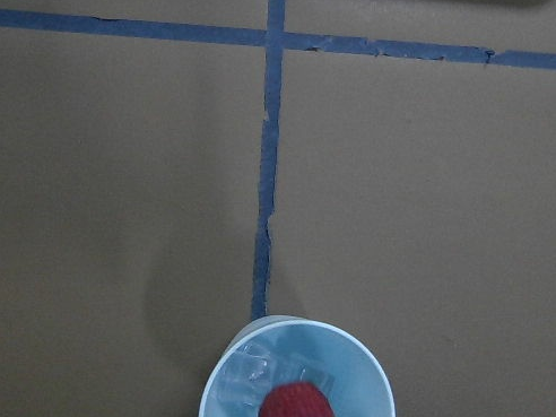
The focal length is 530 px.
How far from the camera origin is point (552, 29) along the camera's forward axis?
0.315 meters

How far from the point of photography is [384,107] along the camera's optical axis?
302 mm

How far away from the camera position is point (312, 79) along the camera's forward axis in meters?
0.298

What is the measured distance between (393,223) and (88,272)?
170 mm

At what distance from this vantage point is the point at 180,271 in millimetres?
285

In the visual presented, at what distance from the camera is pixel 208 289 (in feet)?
0.939

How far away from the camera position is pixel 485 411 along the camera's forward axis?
0.977 feet

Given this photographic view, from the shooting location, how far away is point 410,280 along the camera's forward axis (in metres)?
0.298

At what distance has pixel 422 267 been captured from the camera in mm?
299

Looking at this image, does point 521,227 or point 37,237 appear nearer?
point 37,237

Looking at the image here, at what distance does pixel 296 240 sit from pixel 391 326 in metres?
0.071

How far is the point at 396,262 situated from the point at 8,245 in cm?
21.0

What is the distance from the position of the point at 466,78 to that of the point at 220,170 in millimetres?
153

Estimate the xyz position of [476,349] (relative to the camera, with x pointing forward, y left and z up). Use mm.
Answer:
(299, -111, -79)

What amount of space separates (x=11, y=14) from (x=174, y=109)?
0.337ft

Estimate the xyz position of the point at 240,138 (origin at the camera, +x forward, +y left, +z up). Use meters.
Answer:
(0.292, 0.021, 0.039)

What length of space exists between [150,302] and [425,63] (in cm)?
20.6

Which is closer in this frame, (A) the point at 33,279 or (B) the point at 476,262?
(A) the point at 33,279

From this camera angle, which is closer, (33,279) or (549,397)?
(33,279)

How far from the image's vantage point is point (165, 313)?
283 millimetres

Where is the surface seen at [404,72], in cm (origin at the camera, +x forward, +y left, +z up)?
(30.4, -7.3, 7.9)
